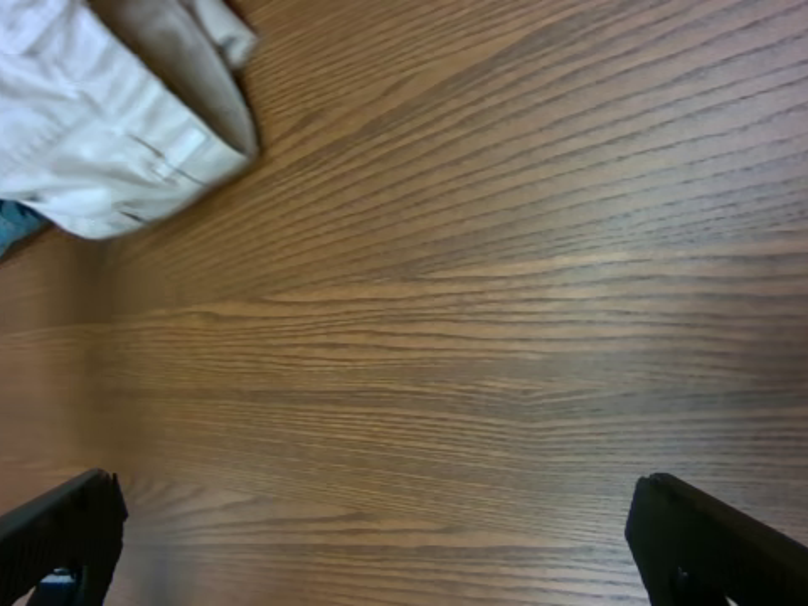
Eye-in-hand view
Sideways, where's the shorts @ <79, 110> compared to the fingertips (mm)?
189 mm to the left
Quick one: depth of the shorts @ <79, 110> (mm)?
~343 mm
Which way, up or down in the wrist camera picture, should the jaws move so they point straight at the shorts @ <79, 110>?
Up
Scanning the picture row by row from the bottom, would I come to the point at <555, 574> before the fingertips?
Yes
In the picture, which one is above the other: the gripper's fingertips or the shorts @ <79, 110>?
The shorts @ <79, 110>
